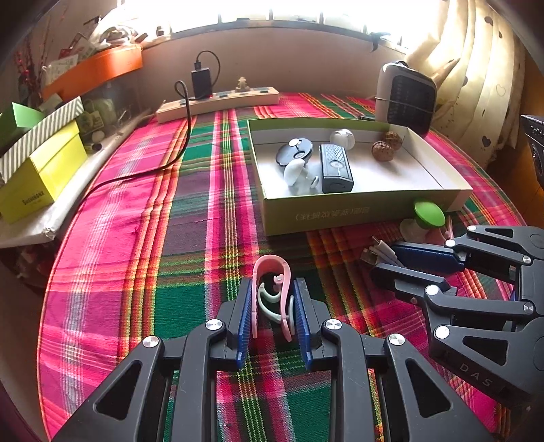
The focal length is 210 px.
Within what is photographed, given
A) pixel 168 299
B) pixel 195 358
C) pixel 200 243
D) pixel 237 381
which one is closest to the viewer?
pixel 195 358

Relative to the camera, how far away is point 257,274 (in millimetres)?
116

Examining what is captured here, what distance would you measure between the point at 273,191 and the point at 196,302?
0.112 metres

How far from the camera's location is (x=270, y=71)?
1.460ft

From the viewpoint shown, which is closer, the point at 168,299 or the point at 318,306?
the point at 318,306

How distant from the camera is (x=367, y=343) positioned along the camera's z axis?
6.8cm

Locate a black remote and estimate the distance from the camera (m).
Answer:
[334,169], 0.170 m

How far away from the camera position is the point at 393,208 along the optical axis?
5.85 inches

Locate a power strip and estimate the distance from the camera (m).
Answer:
(217, 102), 0.342 m

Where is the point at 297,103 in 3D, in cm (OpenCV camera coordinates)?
(5.4, -26.8, 38.0)

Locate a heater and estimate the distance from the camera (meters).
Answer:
(405, 99), 0.239 meters

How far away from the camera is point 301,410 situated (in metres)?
0.079

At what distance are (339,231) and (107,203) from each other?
0.242 metres

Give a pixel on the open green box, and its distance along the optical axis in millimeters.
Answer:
(340, 213), 142 millimeters

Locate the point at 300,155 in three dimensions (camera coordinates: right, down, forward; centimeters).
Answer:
(2.7, -7.1, 18.8)

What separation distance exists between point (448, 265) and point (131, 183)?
30.7 centimetres

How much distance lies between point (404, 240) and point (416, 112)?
269 mm

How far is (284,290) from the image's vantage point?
11.0cm

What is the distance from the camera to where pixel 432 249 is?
0.105m

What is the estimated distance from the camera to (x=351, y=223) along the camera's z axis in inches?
6.09

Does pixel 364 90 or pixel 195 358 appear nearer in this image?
pixel 195 358
